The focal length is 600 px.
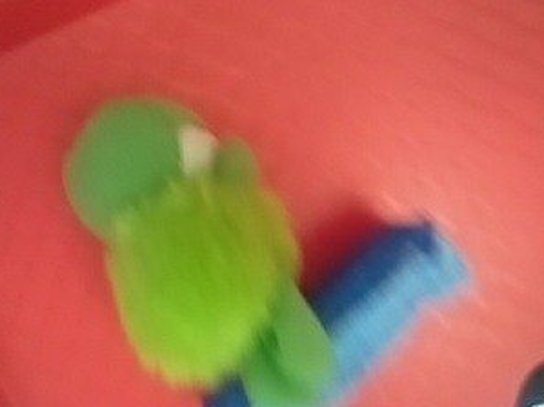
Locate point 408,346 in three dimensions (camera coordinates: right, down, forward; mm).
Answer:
(38, 40, 166)

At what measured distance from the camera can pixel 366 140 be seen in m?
0.16

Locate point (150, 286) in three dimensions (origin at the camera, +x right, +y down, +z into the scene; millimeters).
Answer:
(-24, 16, 120)

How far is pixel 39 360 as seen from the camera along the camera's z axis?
157 millimetres

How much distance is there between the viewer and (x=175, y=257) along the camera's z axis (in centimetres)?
11.9

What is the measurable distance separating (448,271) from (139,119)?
0.07 m

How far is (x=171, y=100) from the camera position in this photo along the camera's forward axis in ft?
0.51

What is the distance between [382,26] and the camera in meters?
0.16

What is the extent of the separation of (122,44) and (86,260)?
0.184ft

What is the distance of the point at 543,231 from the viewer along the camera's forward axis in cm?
16.7

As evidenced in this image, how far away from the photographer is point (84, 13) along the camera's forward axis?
150 millimetres

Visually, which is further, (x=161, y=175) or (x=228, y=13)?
(x=228, y=13)

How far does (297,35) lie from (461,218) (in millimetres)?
67

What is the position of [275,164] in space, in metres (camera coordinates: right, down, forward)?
(0.001, -0.010, 0.158)

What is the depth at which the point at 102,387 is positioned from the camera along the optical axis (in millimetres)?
159

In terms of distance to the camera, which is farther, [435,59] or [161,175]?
[435,59]

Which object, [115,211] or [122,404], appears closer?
[115,211]

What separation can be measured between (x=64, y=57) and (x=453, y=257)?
10.6 cm

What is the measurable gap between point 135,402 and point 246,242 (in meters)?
0.07

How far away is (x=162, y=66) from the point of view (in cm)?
15.4
